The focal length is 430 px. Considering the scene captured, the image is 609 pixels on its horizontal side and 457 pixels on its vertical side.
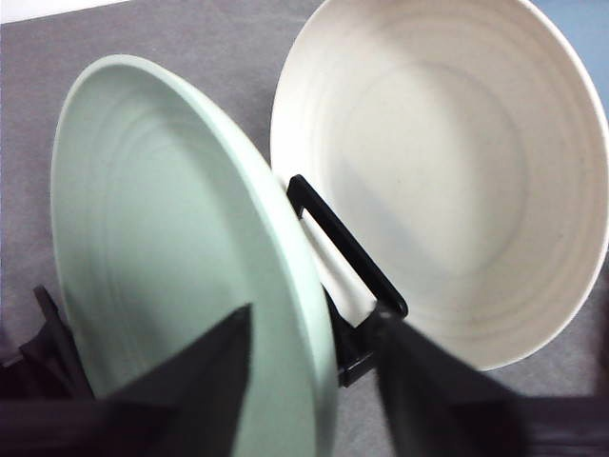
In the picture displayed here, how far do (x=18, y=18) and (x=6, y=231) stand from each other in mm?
254

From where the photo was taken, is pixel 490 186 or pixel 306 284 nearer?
pixel 306 284

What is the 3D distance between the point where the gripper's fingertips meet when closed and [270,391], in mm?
33

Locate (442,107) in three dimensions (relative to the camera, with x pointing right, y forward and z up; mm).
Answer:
(63, 208, 59)

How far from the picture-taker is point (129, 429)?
62mm

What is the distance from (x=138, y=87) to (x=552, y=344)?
32.1 cm

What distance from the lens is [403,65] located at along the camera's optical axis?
21.7 cm

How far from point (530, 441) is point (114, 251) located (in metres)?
0.220

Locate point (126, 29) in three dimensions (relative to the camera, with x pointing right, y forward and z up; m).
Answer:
(-0.192, 0.450, 0.208)

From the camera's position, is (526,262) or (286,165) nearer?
(526,262)

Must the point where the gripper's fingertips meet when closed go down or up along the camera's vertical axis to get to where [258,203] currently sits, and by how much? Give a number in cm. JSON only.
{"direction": "up", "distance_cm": 3.3}

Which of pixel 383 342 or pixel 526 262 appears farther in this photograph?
pixel 526 262

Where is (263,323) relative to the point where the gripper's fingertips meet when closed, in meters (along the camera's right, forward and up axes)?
(-0.016, 0.013, -0.005)

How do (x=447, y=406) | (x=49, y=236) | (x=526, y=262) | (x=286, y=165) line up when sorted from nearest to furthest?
(x=447, y=406)
(x=526, y=262)
(x=286, y=165)
(x=49, y=236)

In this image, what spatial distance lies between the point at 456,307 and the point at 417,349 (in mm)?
136

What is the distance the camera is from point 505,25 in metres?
0.161

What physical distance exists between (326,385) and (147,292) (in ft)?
0.464

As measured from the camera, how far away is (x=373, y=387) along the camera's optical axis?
28.6cm

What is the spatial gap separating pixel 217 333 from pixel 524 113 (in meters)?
0.142

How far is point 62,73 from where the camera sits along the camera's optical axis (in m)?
0.400

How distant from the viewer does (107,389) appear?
9.35 inches

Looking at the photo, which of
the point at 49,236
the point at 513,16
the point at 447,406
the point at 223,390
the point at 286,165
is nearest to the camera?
the point at 447,406

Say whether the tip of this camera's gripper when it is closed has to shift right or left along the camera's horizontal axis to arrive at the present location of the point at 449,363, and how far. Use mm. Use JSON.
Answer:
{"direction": "right", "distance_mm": 29}

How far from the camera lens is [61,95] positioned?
1.262ft

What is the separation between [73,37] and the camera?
1.414 feet

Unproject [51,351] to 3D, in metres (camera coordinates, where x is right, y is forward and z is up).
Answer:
(-0.147, 0.246, -0.069)

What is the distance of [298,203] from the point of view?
0.891 feet
